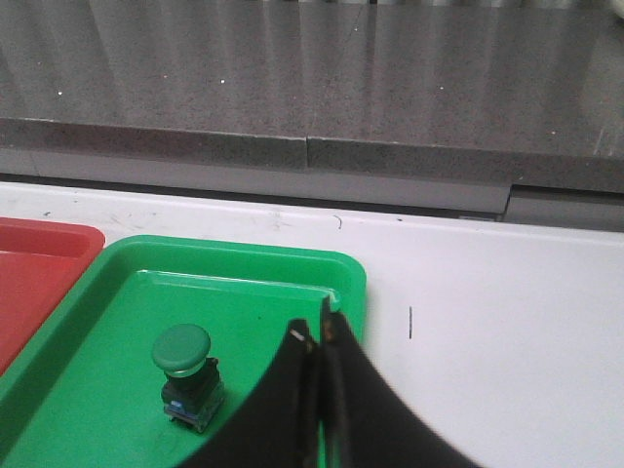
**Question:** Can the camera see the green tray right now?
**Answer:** yes

